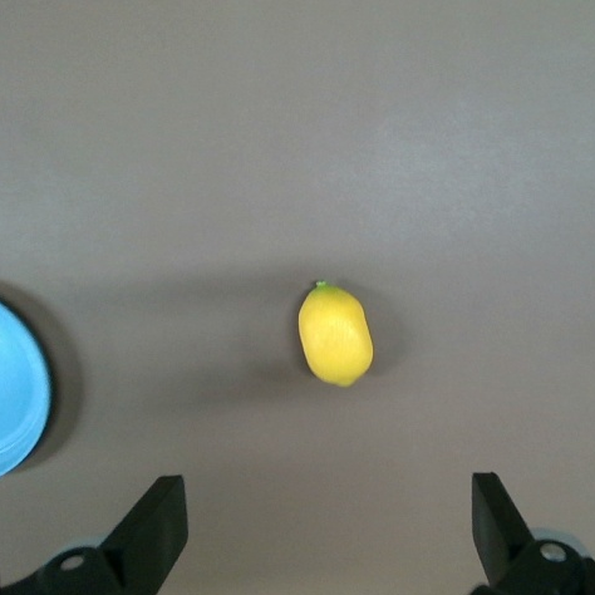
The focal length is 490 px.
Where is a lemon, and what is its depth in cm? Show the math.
Position in the image: (332, 325)
Endpoints: (320, 281), (348, 385)
Apparent span = √((348 − 320)² + (385 − 281)²) = 108 px
Real span ≈ 9.6 cm
Depth = focal length × real span ÷ apparent span = 490 × 9.6 ÷ 108 = 43.6 cm
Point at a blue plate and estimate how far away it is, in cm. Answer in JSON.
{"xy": [3, 370], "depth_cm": 45.8}
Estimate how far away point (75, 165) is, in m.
0.44
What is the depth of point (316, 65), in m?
0.42
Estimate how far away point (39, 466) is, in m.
0.49
